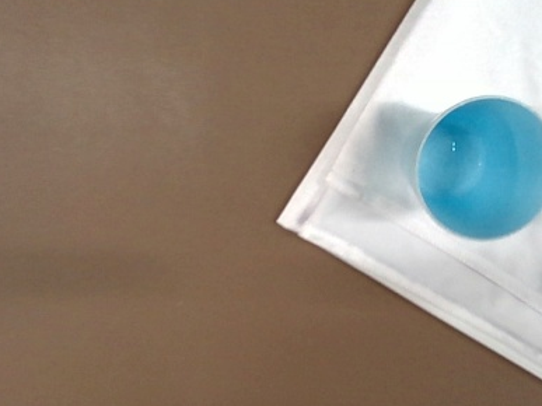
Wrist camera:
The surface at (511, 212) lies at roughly 30.1 cm from the camera.
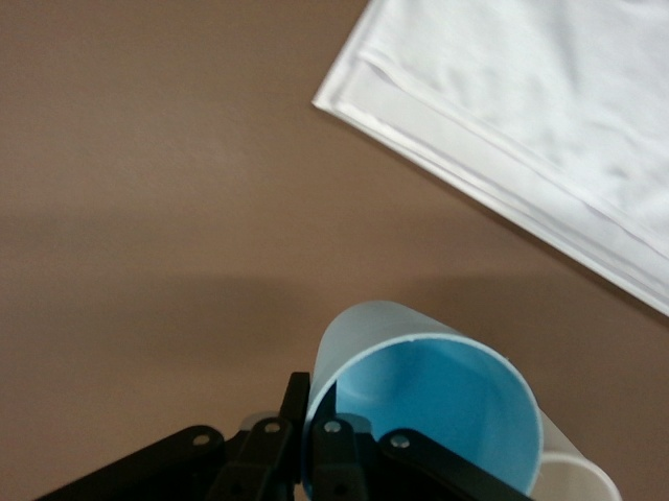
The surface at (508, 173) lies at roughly 29.8 cm from the camera.
